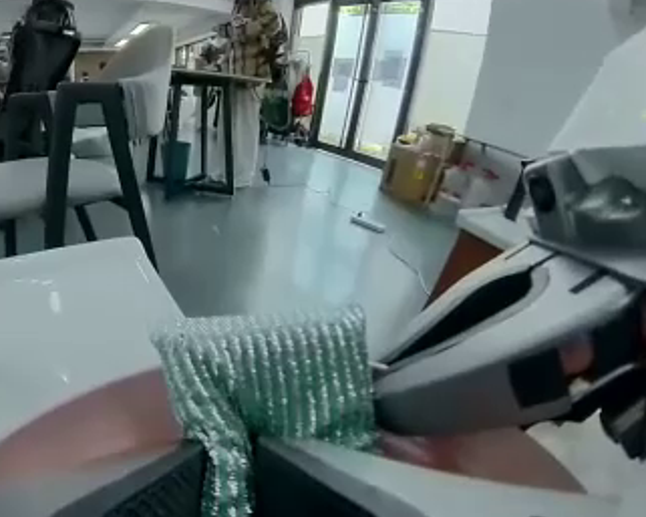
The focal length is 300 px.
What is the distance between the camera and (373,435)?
0.383 ft

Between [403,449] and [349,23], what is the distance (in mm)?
5417

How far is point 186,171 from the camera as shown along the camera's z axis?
193.0 cm

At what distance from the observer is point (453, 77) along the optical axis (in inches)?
131.81

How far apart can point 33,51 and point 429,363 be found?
1.652 metres

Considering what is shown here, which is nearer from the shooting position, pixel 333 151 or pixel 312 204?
pixel 312 204

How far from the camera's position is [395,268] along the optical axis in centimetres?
162.9

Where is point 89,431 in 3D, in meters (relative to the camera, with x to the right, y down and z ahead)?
(-0.083, 0.065, 0.079)

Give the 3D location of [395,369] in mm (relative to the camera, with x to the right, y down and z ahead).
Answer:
(29, 41, 114)

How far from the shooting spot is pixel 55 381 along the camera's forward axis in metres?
0.112

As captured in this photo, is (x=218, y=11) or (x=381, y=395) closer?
(x=381, y=395)

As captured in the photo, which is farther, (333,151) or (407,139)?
(333,151)

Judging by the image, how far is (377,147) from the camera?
4.308 meters

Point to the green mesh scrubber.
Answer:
[268,379]

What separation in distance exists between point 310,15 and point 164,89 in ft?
17.887

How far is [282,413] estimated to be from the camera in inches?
4.09

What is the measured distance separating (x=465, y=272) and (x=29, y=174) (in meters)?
1.018

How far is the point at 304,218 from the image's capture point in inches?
75.82
